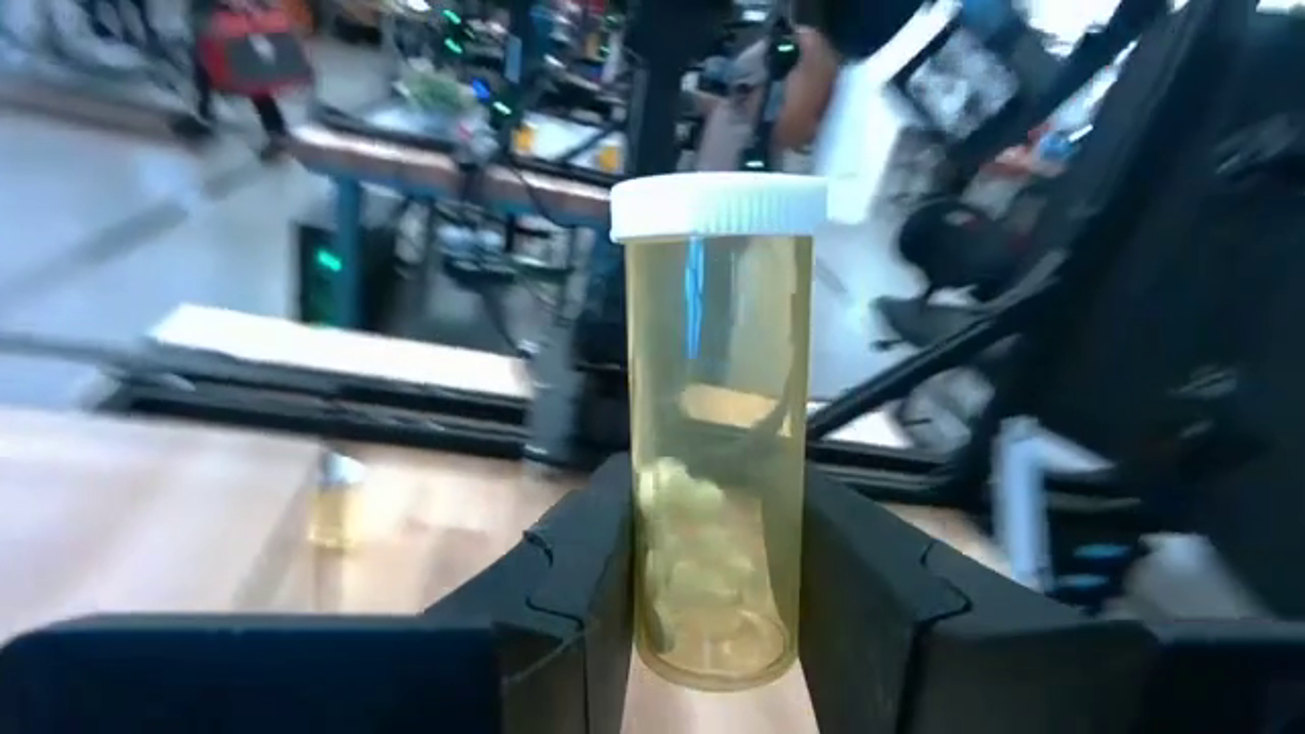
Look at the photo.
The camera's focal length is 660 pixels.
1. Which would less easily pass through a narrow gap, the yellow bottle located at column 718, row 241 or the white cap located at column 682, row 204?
The yellow bottle.
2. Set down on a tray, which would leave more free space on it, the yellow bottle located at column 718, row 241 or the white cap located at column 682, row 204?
The white cap.
